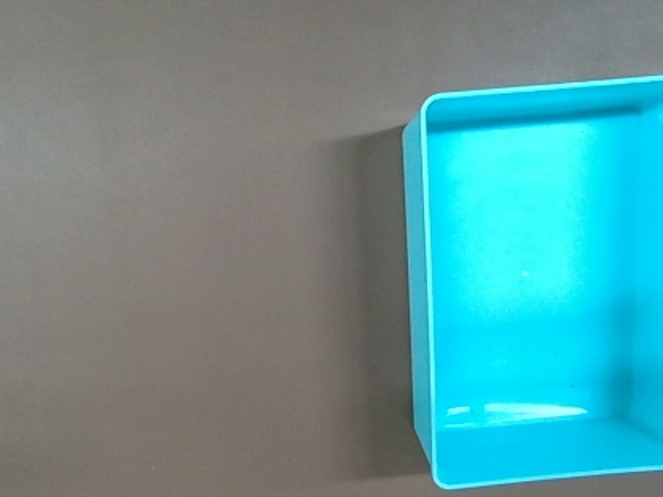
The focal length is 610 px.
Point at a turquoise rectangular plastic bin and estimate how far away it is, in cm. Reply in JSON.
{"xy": [567, 203], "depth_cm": 57.7}
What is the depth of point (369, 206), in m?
0.576
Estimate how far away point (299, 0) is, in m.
0.541
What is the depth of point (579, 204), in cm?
57.7
